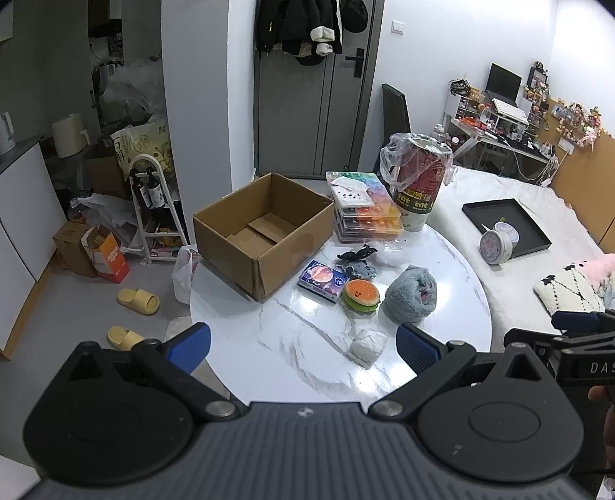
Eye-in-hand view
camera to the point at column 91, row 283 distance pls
1.24m
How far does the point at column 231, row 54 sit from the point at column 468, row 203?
1.21m
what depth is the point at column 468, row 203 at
1.19m
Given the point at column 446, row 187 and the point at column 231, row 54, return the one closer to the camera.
the point at column 231, row 54
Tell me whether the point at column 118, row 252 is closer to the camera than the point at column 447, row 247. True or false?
false
